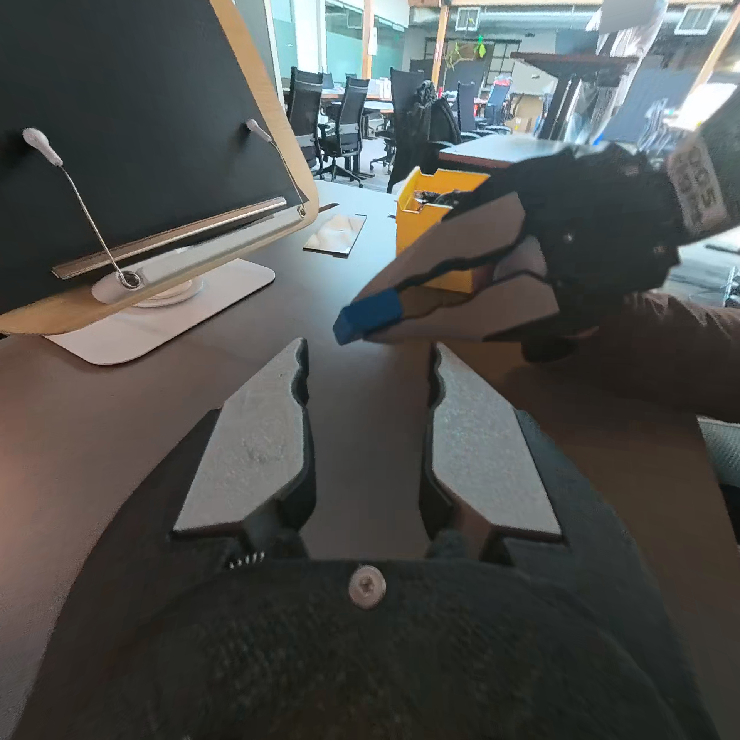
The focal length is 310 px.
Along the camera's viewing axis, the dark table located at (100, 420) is 230 mm out.
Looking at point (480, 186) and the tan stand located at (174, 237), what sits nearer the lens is point (480, 186).
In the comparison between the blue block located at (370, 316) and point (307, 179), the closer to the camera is the blue block located at (370, 316).
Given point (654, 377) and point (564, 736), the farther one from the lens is point (654, 377).
